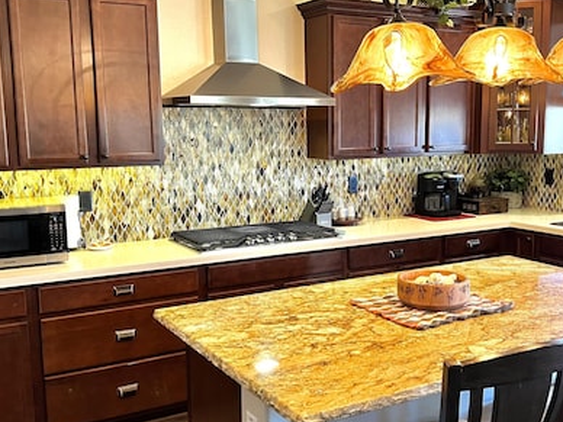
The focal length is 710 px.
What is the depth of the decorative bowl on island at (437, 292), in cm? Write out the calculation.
Opposite edges: (396, 288), (470, 292)
Actual span ≈ 27.1 cm
Span in pixels = √((470 - 396)² + (292 - 288)²) = 74 px
Distance = focal length × actual span / span in pixels = 710 × 27.1 / 74 = 260.0 cm
